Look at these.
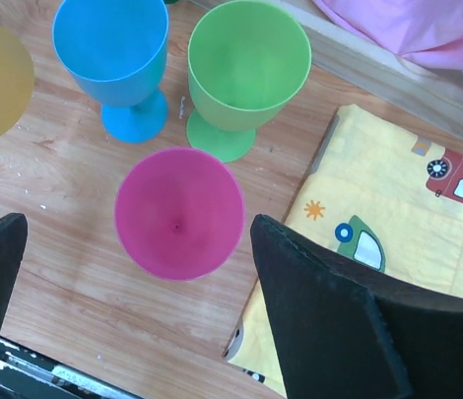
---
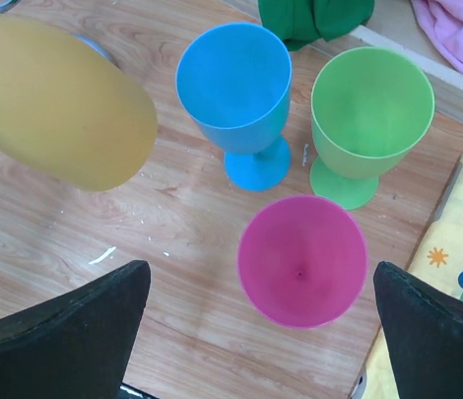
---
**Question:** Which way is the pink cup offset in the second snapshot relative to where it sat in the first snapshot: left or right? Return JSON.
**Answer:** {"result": "right"}

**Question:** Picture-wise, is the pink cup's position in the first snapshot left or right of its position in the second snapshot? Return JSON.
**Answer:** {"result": "left"}

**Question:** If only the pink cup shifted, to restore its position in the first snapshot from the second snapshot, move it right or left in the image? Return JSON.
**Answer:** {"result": "left"}

